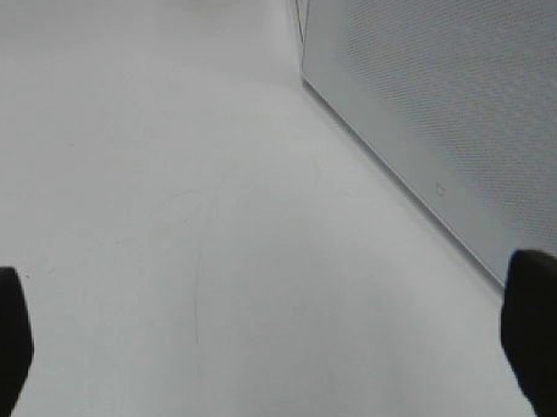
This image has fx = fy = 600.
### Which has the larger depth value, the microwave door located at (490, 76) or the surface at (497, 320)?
The surface at (497, 320)

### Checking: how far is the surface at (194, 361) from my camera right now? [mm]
383 mm

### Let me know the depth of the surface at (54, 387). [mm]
369 mm

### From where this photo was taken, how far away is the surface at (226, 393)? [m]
0.370 m

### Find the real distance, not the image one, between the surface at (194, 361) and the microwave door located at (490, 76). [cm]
24.9 cm

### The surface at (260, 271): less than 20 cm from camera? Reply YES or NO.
NO

